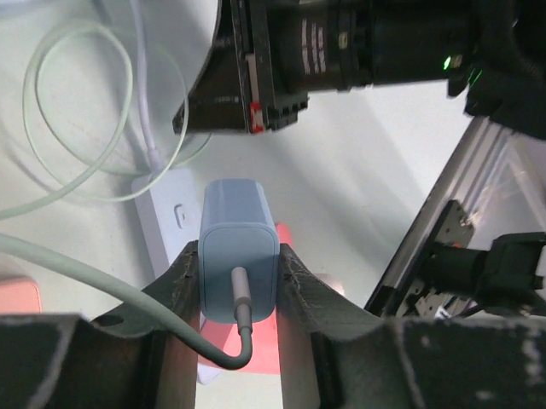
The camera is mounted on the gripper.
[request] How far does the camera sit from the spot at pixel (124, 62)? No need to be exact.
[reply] About 29 centimetres
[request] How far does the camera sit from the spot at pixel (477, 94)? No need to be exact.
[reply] About 19 centimetres
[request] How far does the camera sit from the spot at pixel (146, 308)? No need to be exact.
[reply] About 8 centimetres
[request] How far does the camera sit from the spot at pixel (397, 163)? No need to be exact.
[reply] About 48 centimetres
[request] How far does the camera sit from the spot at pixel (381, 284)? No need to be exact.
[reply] About 47 centimetres
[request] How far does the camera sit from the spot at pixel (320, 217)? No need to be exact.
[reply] About 41 centimetres
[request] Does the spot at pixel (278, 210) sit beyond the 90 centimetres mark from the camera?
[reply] No
